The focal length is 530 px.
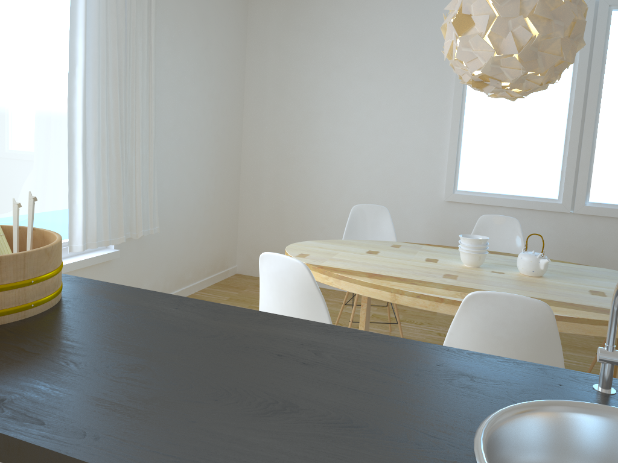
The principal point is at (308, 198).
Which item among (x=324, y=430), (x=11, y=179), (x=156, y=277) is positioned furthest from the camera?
(x=156, y=277)

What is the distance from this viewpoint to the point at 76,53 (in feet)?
9.75

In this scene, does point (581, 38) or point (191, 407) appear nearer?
point (191, 407)

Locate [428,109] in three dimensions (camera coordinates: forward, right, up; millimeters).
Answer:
(4354, 976, 721)

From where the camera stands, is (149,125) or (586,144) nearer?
(149,125)

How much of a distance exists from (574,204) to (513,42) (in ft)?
7.24

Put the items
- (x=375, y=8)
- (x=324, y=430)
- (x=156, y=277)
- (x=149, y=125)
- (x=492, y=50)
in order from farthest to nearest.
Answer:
1. (x=375, y=8)
2. (x=156, y=277)
3. (x=149, y=125)
4. (x=492, y=50)
5. (x=324, y=430)

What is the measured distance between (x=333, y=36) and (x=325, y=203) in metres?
1.45

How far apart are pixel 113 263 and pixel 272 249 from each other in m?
1.75

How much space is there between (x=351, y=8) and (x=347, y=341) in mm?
3930

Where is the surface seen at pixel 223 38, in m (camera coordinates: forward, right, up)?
(4.49, -0.72, 1.34)

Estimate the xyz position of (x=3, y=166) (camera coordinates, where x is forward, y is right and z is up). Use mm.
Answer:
(2760, -1579, 161)

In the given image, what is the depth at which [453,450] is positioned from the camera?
71 centimetres

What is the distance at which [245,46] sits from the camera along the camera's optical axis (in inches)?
192

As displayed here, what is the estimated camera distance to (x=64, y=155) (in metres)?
3.13

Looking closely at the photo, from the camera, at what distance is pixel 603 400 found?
0.88m

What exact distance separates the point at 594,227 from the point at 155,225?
3223 millimetres

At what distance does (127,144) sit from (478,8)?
2201 mm

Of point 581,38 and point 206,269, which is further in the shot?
point 206,269

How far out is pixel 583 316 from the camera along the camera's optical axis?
6.75 feet

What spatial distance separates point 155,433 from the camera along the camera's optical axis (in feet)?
2.32

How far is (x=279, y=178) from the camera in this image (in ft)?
16.0

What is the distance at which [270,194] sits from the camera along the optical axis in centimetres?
492
